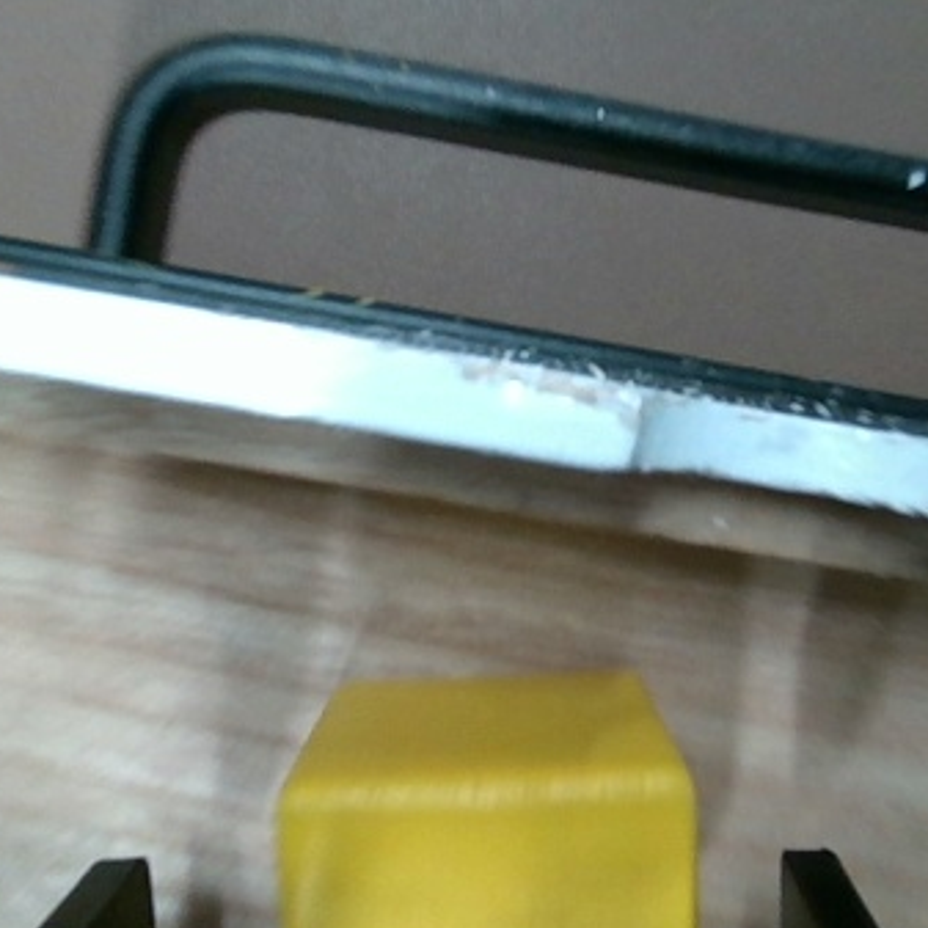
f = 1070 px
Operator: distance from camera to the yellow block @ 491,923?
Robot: 5 in.
